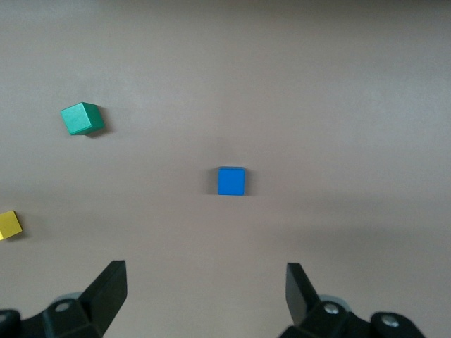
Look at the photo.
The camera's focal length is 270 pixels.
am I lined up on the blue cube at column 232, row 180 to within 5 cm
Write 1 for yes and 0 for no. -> 1
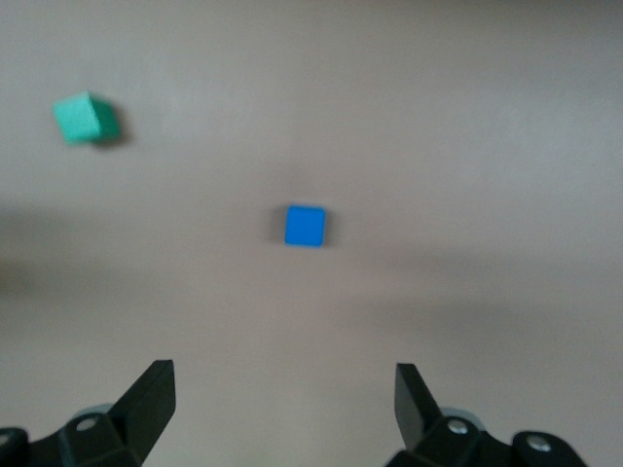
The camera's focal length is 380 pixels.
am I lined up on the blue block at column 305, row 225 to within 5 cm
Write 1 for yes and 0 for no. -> 1
